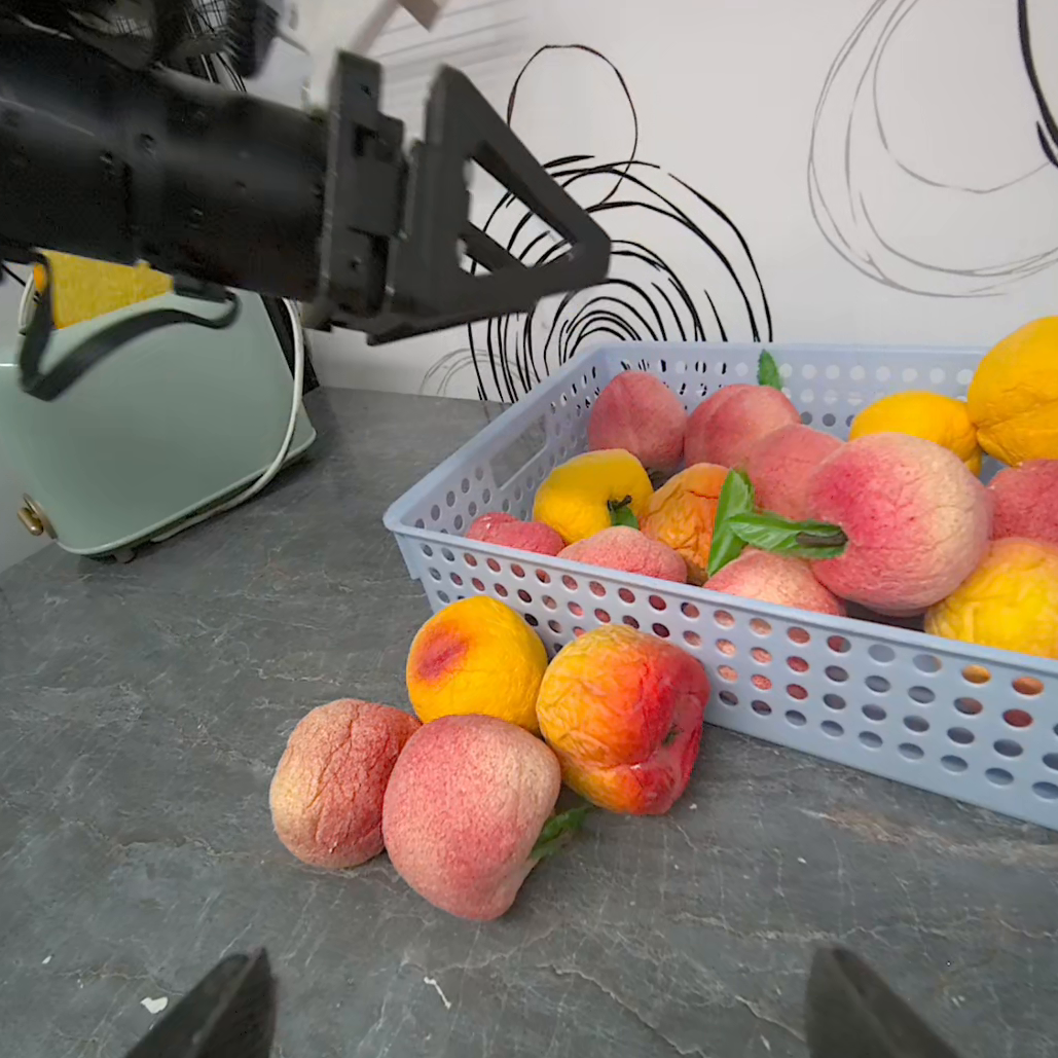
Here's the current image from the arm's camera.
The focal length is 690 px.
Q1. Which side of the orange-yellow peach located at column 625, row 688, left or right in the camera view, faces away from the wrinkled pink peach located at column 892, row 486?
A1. left

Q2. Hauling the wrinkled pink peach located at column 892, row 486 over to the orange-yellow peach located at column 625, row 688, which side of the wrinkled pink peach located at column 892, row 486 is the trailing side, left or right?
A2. right

